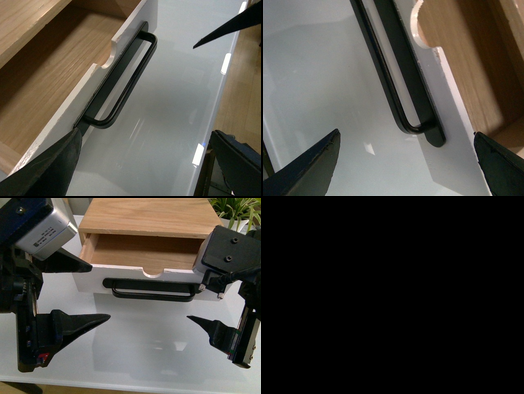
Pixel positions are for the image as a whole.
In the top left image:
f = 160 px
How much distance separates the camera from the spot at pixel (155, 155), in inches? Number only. 12.7
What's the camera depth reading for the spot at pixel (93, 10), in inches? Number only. 13.8
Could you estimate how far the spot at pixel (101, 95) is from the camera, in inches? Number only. 8.0
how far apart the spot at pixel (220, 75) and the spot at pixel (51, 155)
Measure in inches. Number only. 16.7
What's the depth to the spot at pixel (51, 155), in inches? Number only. 2.9
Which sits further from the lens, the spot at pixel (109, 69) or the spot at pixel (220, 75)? spot at pixel (220, 75)
